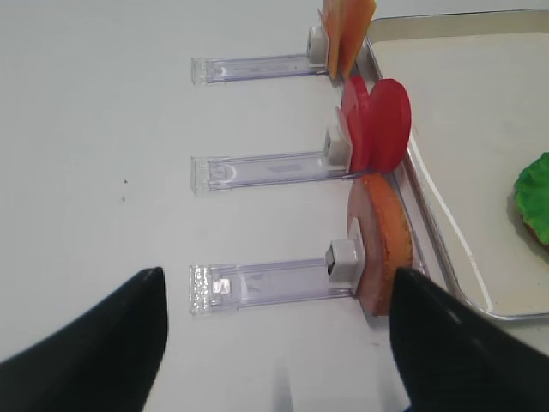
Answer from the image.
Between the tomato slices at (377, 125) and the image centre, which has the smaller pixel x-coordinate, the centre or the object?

The centre

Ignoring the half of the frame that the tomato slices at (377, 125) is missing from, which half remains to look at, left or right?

Right

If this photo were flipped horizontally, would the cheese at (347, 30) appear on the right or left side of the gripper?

Left

